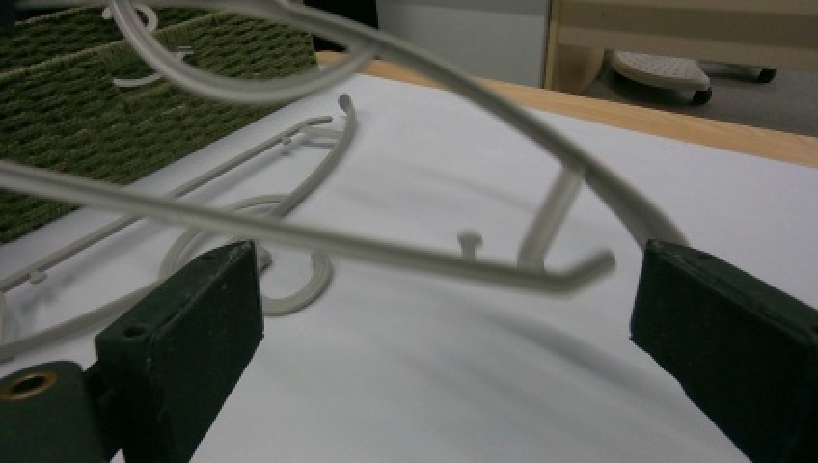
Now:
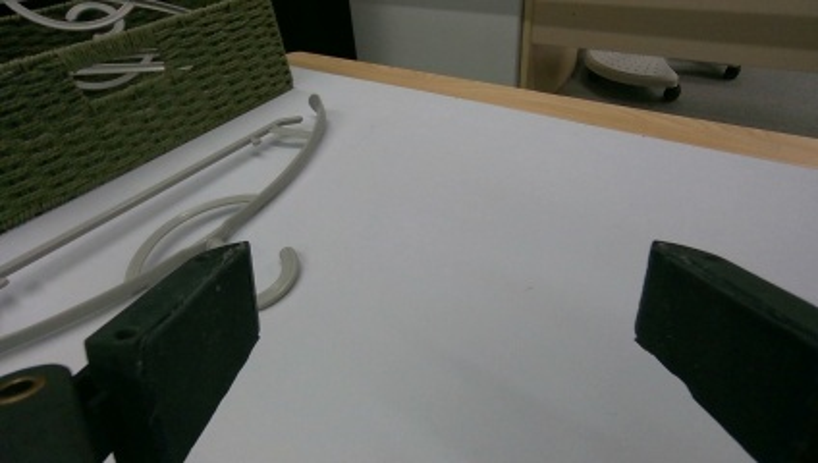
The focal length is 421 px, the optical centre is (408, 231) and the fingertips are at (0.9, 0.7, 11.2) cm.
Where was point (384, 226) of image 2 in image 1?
[416, 229]
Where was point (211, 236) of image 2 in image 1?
[243, 235]
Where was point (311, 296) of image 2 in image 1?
[343, 299]
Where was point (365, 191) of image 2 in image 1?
[397, 194]
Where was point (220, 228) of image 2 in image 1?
[252, 227]
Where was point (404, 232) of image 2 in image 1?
[436, 236]
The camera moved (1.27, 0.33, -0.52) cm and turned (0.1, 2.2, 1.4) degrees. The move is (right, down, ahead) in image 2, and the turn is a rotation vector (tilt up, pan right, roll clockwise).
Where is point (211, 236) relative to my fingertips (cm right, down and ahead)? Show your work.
In image 1: (243, 235)
Lens distortion: small, but the point shifts too little to triangulate reliably
Depth by eye ≈ 32.7 cm
Right of the camera = (x - centre x) * depth / focal length = (211 - 408) * 32.7 / 421 = -15.3 cm
Down from the camera = (y - centre y) * depth / focal length = (236 - 231) * 32.7 / 421 = 0.4 cm
From the fingertips = (right, down, depth) - fingertips = (-15.3, 0.4, 32.7) - (0.9, 0.7, 11.2) = (-16.2, -0.3, 21.5) cm
Would the fingertips close on that exact spot? no
